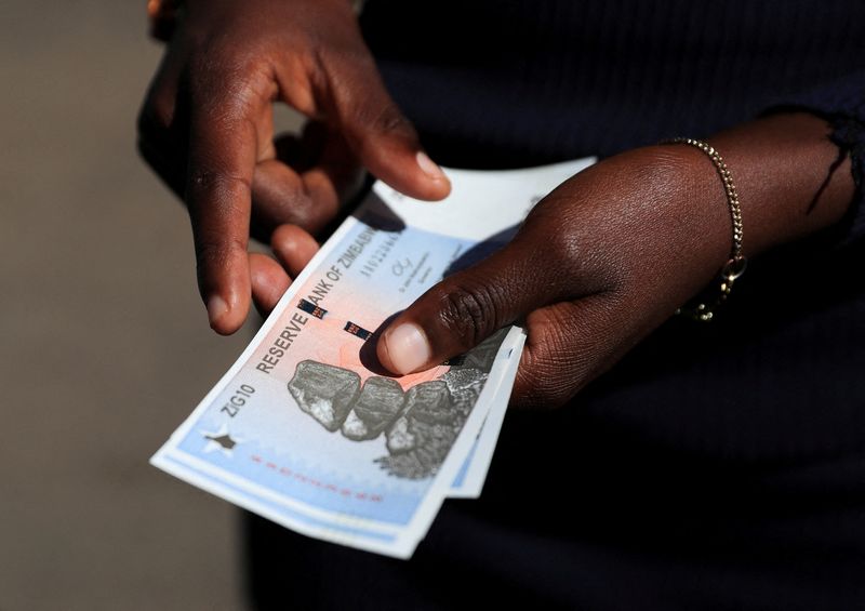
Query: How far from the gold bracelet located at 736,249 is the zig 10 banknote located at 340,393?
A. 13.3 cm B. 25.8 cm
Result: A. 13.3 cm
Query: Identify whichever of the zig 10 banknote located at 340,393 and point 720,318 lies farther from the camera.
A. the zig 10 banknote located at 340,393 B. point 720,318
Result: B. point 720,318
Query: What's the z-distance of point 594,114 from the camera?
A. 45.2 cm B. 21.8 cm
Result: A. 45.2 cm
Query: Estimate how far point 594,114 lies from point 311,277 in the physical scene.
A. 19.8 cm B. 11.8 cm C. 33.2 cm D. 55.8 cm
Result: B. 11.8 cm
